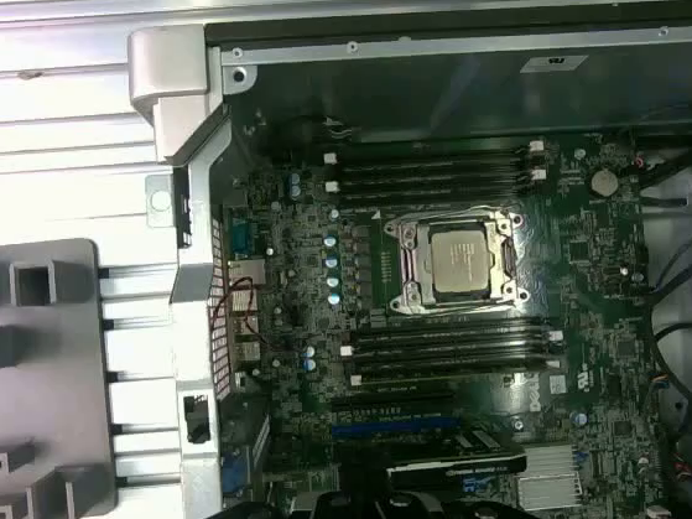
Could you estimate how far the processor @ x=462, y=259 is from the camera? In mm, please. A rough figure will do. 356
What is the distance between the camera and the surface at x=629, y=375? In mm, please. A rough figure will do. 363
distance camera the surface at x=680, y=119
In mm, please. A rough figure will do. 356
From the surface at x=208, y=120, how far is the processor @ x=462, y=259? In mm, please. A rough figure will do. 210
